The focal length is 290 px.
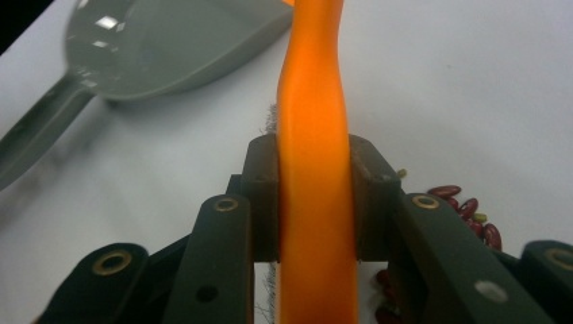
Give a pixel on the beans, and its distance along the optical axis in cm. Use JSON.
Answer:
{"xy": [465, 205], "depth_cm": 13.7}

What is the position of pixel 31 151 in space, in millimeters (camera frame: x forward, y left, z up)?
(202, 177, 7)

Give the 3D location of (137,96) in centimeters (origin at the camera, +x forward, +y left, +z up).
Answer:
(18.4, 9.4, 4.1)

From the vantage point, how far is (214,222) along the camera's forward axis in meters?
0.065

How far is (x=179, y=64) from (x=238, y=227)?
0.197m

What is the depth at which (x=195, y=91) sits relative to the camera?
8.41 inches

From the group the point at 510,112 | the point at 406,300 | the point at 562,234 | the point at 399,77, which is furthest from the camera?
the point at 399,77

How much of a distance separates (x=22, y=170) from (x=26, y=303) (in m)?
0.093

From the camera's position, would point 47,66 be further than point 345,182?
Yes

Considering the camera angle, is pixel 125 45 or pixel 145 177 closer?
pixel 145 177

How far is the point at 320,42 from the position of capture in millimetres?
75

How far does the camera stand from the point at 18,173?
0.672 feet

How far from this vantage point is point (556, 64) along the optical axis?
0.475 feet

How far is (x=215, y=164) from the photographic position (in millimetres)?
190

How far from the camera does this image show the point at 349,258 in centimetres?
7.7

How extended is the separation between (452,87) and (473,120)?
0.022 m

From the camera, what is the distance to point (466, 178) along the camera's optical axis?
0.466 feet
